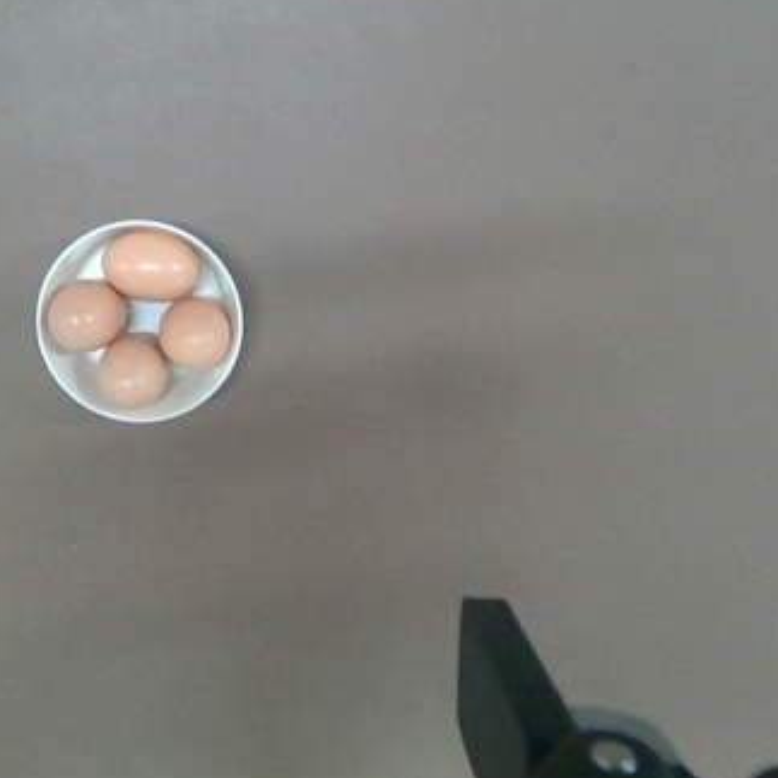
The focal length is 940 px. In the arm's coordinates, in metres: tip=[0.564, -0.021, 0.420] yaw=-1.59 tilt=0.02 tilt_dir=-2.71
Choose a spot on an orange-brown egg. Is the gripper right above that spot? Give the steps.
Orange-brown egg: pixel (193, 328)
Spot straight below the gripper: (224, 290)
Gap right in the picture ~ -0.019 m
Gap up in the picture ~ -0.021 m
Picture right, in the arm's axes = (cos(yaw), sin(yaw)) = (cos(-1.59), sin(-1.59)) = (-0.019, -1.000)
Picture up, in the arm's axes = (-sin(yaw), cos(yaw)) = (1.000, -0.019)
Move = gap right * picture right + gap up * picture up = -0.019 * (-0.019, -1.000) + (-0.021) * (1.000, -0.019) = (-0.021, 0.019) m
Target = tip + move = (0.564, -0.021) + (-0.021, 0.019) = (0.543, -0.002) m
Distance to move = sqrt((-0.021)**2 + 0.019**2) = 0.028 m
Lined up (within 0.02 m)? 0.028 >= 0.02, so no
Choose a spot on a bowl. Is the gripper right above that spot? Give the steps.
Bowl: pixel (75, 372)
Spot straight below the gripper: (224, 290)
Gap right in the picture ~ -0.089 m
Gap up in the picture ~ -0.049 m
Picture right, in the arm's axes = (cos(yaw), sin(yaw)) = (cos(-1.59), sin(-1.59)) = (-0.019, -1.000)
Picture up, in the arm's axes = (-sin(yaw), cos(yaw)) = (1.000, -0.019)
Move = gap right * picture right + gap up * picture up = -0.089 * (-0.019, -1.000) + (-0.049) * (1.000, -0.019) = (-0.047, 0.090) m
Target = tip + move = (0.564, -0.021) + (-0.047, 0.090) = (0.517, 0.069) m
Distance to move = sqrt((-0.047)**2 + 0.090**2) = 0.102 m
Lined up (within 0.02 m)? 0.102 >= 0.02, so no
